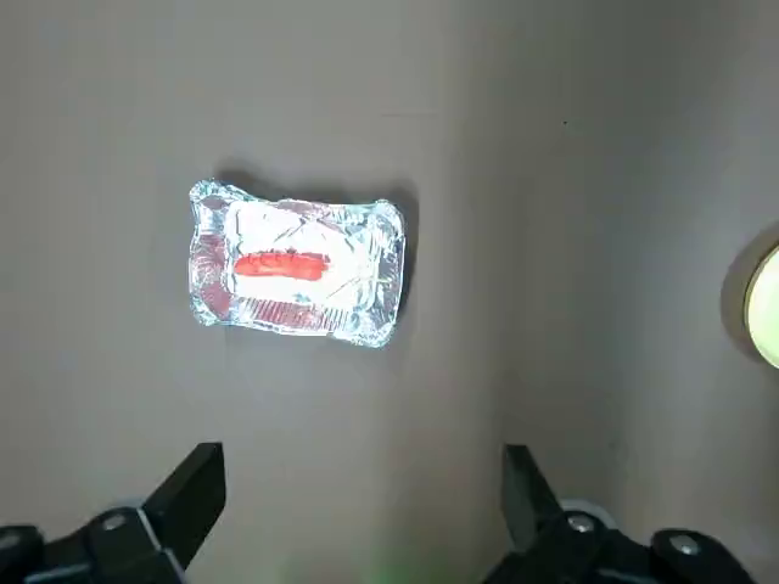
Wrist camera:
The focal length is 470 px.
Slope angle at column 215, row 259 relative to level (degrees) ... 57°
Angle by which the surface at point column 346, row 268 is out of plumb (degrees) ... 87°
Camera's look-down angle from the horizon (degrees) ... 77°
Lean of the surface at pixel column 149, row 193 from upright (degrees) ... 90°
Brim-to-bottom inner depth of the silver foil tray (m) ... 0.035 metres
